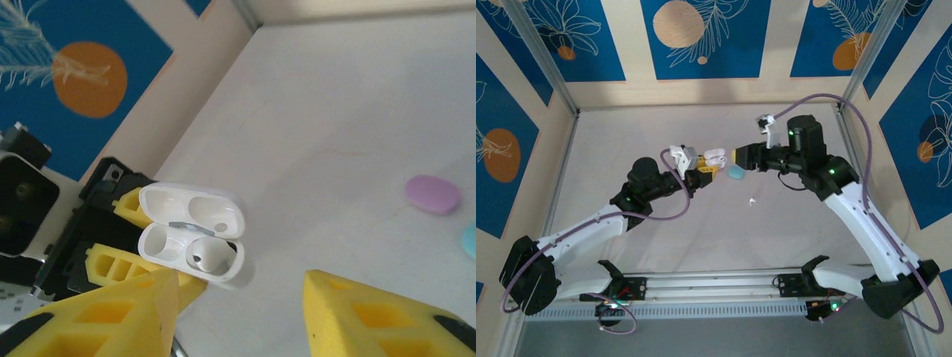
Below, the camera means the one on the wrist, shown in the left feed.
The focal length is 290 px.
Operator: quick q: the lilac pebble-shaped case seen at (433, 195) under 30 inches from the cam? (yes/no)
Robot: yes
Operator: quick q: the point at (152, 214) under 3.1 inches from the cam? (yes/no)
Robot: no
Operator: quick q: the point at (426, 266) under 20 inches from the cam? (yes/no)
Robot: yes
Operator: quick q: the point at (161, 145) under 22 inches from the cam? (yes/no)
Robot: no
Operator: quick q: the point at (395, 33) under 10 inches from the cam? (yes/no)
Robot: no
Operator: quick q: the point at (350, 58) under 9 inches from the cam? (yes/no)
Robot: no
